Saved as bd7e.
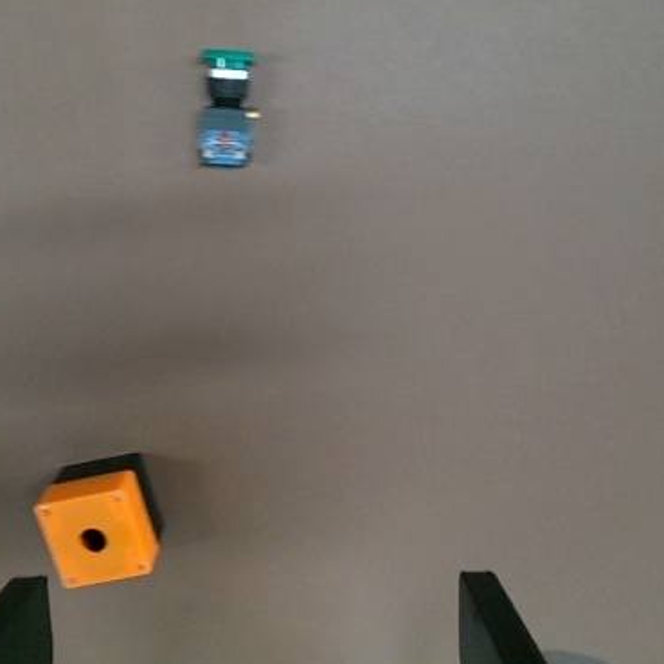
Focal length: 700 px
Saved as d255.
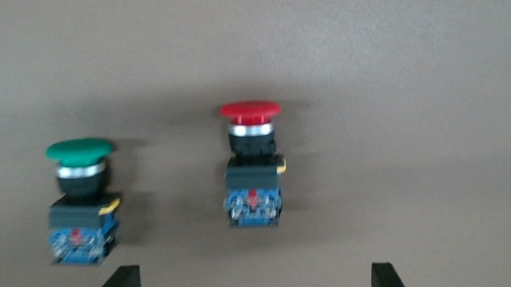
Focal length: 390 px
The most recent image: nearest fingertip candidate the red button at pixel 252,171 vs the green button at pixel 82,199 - The red button
